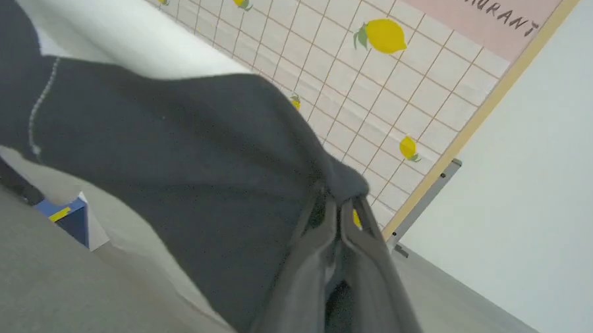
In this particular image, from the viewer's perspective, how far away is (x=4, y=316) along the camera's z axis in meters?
0.259

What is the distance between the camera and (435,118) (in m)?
0.530

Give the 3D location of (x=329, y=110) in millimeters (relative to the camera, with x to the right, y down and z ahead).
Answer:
(63, -107, 611)

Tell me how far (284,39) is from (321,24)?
0.254 ft

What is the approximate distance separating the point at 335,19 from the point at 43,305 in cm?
51.9

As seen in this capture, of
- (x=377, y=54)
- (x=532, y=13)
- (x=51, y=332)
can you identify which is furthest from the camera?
(x=377, y=54)

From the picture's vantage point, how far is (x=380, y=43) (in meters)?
0.518

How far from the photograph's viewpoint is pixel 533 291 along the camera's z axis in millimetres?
786

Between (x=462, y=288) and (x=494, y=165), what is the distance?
1.285 feet

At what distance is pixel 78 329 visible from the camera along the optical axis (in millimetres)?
274

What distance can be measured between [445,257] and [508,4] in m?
0.660

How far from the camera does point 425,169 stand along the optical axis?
22.70 inches

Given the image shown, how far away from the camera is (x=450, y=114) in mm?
516

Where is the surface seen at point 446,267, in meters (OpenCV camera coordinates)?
(0.415, 0.281, 0.871)

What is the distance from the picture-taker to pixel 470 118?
505 mm

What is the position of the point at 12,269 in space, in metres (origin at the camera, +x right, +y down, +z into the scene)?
(-0.243, 0.089, 0.293)

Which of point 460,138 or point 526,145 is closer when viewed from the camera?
point 460,138

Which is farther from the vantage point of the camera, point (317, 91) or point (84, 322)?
point (317, 91)

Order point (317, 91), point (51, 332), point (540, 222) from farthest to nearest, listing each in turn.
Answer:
1. point (540, 222)
2. point (317, 91)
3. point (51, 332)

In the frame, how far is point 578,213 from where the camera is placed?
65.7 centimetres

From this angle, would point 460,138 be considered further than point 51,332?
Yes

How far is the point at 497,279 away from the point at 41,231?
950mm

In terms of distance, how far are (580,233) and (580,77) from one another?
361mm
